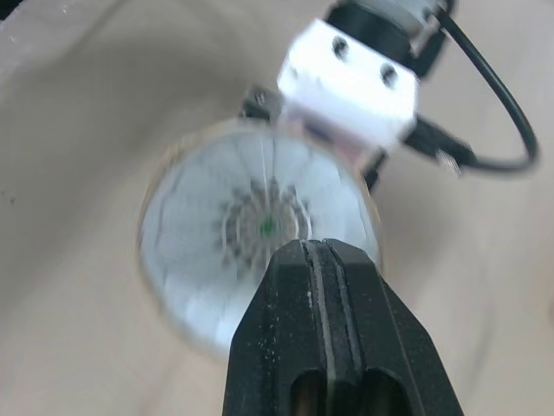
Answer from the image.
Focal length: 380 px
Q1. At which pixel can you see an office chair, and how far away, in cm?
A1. I'd need a view that shows the office chair, and this one doesn't.

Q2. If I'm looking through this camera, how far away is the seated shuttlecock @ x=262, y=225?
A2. 13.0 centimetres.

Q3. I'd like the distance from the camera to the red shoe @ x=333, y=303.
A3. I can't answer that: there isn't a red shoe in the photo.

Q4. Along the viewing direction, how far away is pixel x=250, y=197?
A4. 13.2 centimetres.

